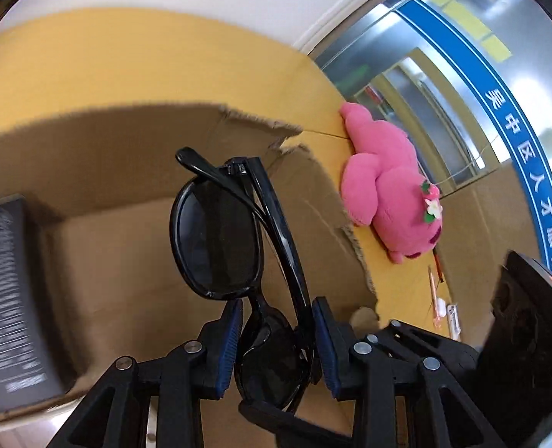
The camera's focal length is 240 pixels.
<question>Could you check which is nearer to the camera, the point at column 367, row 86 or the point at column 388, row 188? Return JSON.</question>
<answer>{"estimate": "point at column 388, row 188"}</answer>
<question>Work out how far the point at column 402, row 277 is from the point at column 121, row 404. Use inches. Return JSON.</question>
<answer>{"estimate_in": 17.8}</answer>
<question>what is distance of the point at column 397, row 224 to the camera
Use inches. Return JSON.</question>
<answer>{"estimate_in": 11.6}</answer>
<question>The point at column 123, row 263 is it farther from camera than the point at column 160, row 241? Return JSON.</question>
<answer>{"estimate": false}</answer>
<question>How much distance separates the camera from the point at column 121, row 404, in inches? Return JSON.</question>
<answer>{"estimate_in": 1.7}</answer>
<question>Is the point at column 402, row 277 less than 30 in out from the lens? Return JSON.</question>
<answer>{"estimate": true}</answer>
